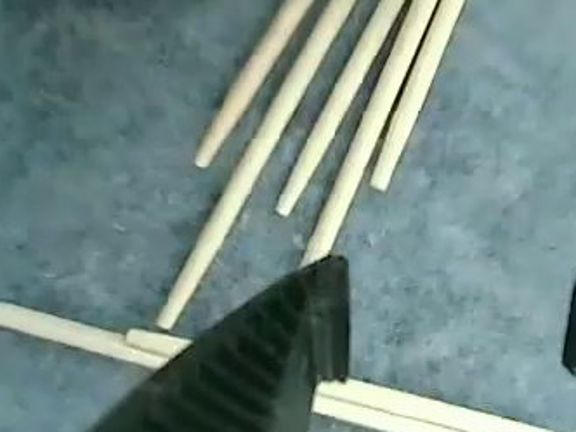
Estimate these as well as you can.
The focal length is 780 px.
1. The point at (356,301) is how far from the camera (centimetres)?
21.0 cm.
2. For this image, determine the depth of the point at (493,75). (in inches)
7.9 in.
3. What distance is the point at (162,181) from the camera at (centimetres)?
21.0 cm.
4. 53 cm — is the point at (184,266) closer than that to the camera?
Yes.
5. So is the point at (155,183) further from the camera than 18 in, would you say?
No.
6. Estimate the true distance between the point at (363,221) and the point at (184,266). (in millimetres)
47 mm.
